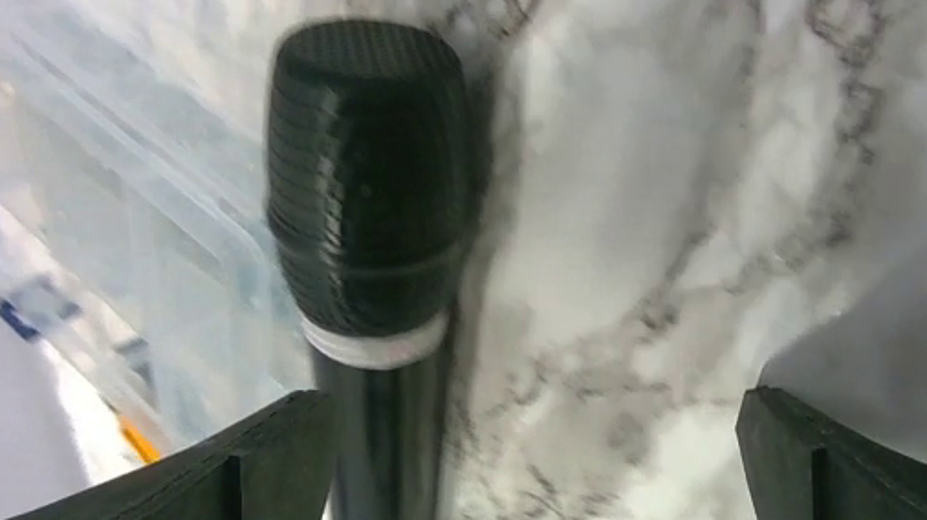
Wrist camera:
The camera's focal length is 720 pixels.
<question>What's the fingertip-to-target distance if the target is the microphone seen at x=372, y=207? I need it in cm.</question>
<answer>My estimate: 5.2 cm.</answer>
